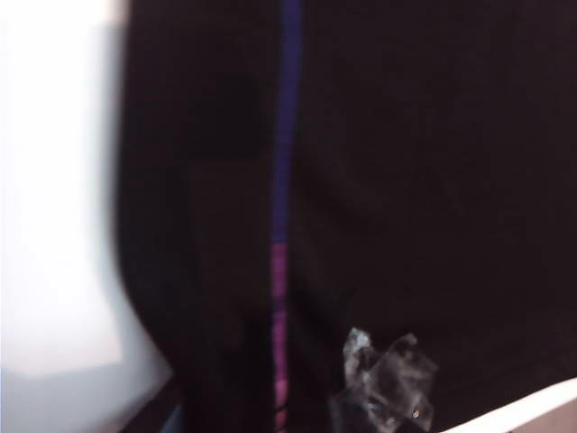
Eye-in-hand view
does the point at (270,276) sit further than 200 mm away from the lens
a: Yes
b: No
b: No
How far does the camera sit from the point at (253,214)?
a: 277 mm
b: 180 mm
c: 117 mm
c: 117 mm
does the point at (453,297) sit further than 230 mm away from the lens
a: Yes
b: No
b: No
